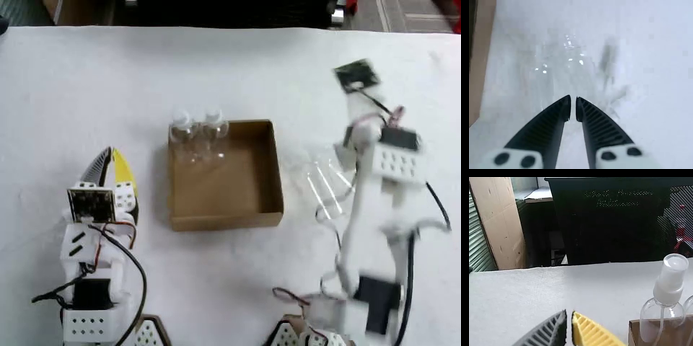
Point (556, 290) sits 446 millimeters from the camera.
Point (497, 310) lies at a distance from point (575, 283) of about 170 millimeters.
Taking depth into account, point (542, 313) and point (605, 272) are 187 millimeters apart.
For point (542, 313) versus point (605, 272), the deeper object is point (605, 272).
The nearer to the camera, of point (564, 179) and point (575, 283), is point (575, 283).
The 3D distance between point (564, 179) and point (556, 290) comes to 299 millimeters.
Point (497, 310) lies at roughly 414 millimeters from the camera.
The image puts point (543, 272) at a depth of 517 millimeters.
